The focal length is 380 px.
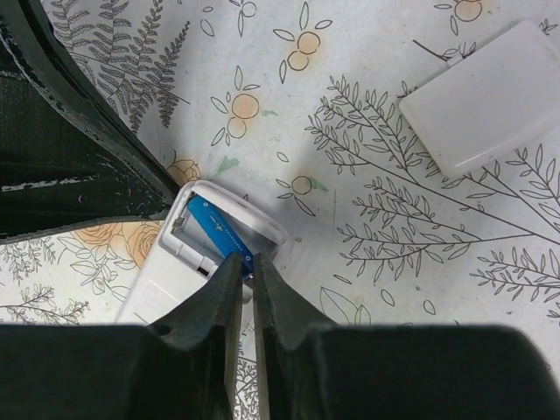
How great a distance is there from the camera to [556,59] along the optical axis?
0.131 m

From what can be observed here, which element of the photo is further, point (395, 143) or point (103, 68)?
point (103, 68)

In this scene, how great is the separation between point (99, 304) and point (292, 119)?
140 mm

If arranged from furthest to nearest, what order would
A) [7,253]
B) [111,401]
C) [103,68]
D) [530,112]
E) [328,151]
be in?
[7,253] > [103,68] > [328,151] > [530,112] > [111,401]

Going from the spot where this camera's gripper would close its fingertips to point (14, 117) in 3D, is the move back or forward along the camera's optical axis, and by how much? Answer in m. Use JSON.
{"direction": "back", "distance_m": 0.036}

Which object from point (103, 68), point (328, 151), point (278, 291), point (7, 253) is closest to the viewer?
point (278, 291)

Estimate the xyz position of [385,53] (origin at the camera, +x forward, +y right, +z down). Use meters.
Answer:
(0.150, 0.040, -0.060)

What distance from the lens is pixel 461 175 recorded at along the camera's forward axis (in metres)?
0.145

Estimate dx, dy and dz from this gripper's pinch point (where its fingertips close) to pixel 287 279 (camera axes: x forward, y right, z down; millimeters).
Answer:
(17, 16, 10)

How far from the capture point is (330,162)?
0.158 metres

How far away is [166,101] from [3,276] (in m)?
0.152

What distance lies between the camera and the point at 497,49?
136 mm

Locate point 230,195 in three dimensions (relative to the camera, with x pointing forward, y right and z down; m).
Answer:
(0.164, -0.022, -0.006)

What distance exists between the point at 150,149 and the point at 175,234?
1.87 inches

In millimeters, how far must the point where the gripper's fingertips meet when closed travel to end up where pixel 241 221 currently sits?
21

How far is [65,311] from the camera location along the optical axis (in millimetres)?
203

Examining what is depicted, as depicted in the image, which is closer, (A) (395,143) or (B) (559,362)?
(B) (559,362)

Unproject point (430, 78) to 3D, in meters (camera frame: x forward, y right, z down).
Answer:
(0.146, 0.056, -0.049)

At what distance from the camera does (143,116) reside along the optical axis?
0.595ft

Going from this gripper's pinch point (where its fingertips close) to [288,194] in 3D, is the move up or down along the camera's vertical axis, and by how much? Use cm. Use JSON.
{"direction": "up", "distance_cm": 2.7}

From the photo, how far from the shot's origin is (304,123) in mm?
160

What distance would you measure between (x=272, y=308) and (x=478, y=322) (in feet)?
0.315

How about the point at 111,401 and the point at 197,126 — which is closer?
the point at 111,401

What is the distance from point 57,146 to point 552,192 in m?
0.172

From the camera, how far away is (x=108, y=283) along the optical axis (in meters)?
0.193

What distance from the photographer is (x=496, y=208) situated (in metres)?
0.143

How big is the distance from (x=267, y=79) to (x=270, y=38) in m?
0.017
